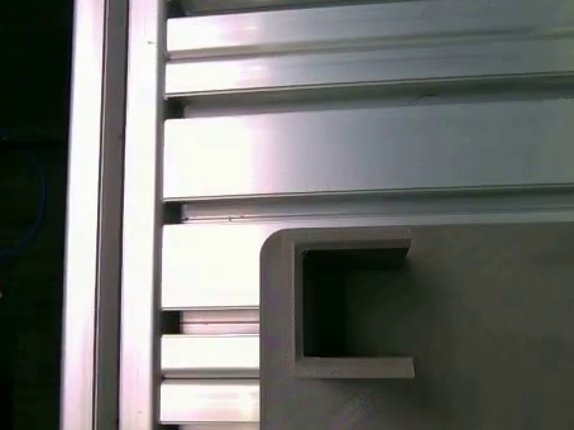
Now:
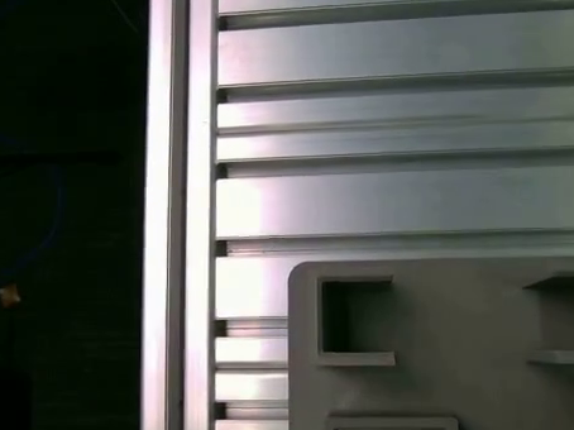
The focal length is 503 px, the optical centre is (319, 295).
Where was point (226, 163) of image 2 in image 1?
[180, 98]
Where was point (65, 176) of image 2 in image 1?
[48, 165]
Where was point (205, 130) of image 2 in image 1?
[151, 53]
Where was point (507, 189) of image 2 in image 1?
[561, 132]
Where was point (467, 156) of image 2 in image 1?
[505, 89]
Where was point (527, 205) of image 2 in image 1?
out of view
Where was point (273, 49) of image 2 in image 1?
out of view
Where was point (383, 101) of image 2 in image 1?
[392, 16]
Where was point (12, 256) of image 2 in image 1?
out of view
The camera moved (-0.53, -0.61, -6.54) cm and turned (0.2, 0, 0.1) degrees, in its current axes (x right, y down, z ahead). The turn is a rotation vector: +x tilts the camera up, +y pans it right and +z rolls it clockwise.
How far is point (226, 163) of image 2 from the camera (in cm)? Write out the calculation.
Match in image 1: (180, 98)
Lens distortion: small
Corrected for the turn = (180, 98) rotated by (-0.2, 0, -0.1) degrees = (180, 100)
Shift in y = 100 - 163 = -63 px
Pixels from centre = 100 - 295 = -195 px
Depth = (focal length * move down - pixels from centre * move ahead) / shift = (503 * (-0.61) - (-195) * (-6.54)) / (-63) = (-306.83 - 1275.3) / (-63) = -1582.13 / (-63) = 25.1 cm
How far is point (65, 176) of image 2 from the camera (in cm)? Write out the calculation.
Match in image 1: (48, 165)
Lens distortion: small
Corrected for the turn = (48, 165) rotated by (-0.2, 0, -0.1) degrees = (48, 167)
Shift in x = 48 - 65 = -17 px
Pixels from centre = 48 - 319 = -271 px
Depth = (focal length * move right - pixels from centre * move ahead) / shift = (503 * (-0.53) - (-271) * (-6.54)) / (-17) = (-266.59 - 1772.34) / (-17) = -2038.93 / (-17) = 119.9 cm
